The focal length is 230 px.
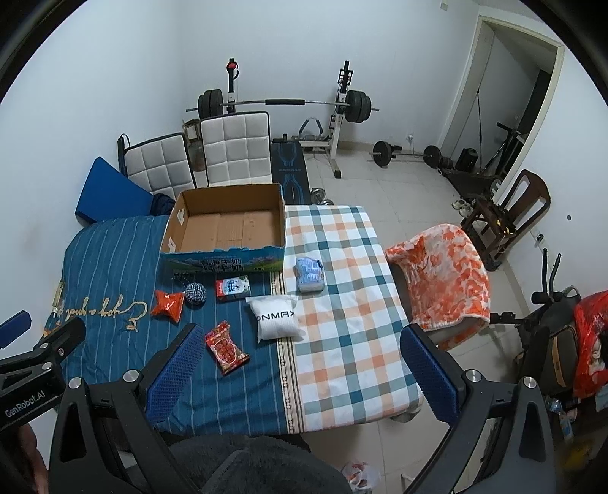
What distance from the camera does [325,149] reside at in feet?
7.904

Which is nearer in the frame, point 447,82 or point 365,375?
point 365,375

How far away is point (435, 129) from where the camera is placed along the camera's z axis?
231.6 centimetres

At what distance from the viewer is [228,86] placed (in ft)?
5.253

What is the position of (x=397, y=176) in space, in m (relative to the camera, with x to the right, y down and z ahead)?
(1.084, -0.923, 2.380)

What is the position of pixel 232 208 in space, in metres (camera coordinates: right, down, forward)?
(-0.235, -0.171, 0.770)

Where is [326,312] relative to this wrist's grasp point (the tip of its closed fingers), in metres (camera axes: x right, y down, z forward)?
(0.067, 0.106, 0.474)

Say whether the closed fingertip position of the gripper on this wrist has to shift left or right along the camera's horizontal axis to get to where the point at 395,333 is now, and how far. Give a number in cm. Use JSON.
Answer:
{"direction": "right", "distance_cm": 24.7}

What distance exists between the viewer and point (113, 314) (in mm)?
522

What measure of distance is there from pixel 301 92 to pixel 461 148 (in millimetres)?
2377

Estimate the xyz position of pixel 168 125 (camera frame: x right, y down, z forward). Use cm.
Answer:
(-109.7, -109.5, 147.8)

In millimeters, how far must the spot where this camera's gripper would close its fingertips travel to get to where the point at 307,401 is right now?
444

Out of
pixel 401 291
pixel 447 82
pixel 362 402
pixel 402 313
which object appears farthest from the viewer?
pixel 447 82

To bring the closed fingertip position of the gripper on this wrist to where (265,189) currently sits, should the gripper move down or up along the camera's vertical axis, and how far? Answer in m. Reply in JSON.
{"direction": "up", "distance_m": 0.260}

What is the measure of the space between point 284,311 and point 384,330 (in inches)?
10.61

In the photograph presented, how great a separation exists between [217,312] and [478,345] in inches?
70.46

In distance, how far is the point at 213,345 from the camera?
50.7cm

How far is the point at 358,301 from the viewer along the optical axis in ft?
2.048

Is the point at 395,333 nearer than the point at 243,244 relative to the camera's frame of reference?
Yes

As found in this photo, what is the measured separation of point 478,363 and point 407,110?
2629 mm

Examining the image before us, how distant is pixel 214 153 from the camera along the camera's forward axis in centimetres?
122.5

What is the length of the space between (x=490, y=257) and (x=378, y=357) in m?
2.063

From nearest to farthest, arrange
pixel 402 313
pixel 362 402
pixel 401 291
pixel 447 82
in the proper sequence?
pixel 362 402
pixel 402 313
pixel 401 291
pixel 447 82

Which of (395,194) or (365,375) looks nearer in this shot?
(365,375)

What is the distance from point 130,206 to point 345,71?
1.945 meters

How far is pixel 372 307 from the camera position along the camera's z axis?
61.1cm

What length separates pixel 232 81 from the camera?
1.544 metres
